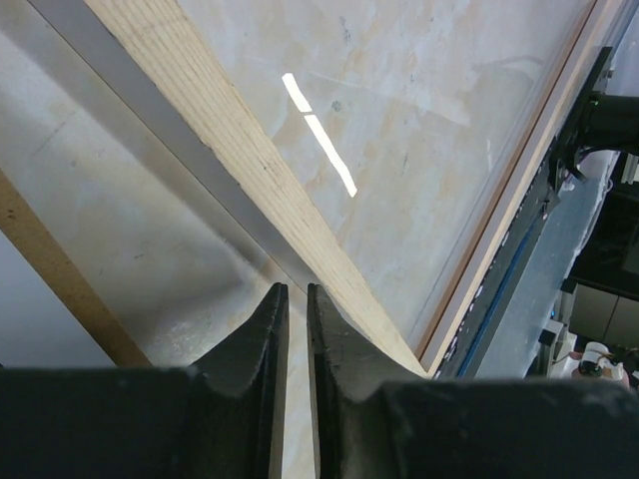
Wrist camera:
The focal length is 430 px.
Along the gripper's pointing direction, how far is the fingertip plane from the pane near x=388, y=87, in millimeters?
90
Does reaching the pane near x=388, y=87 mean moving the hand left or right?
right
